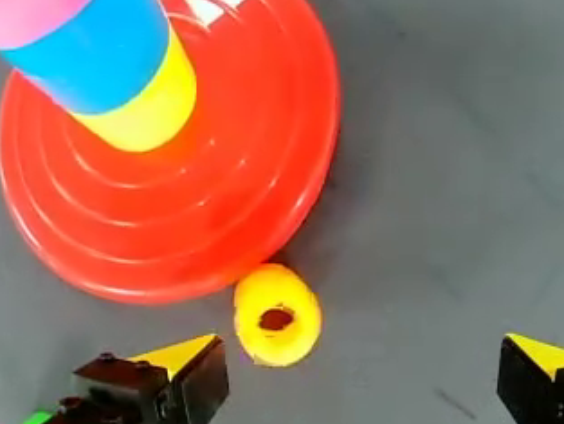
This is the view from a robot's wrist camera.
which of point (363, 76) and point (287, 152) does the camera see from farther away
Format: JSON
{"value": "point (363, 76)"}
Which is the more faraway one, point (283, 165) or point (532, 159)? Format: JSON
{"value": "point (532, 159)"}
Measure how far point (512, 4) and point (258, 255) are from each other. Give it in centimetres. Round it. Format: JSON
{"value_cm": 22}
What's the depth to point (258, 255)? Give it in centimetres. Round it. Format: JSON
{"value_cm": 15}
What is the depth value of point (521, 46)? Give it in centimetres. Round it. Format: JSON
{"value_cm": 18}
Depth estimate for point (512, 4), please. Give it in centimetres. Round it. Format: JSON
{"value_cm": 18}
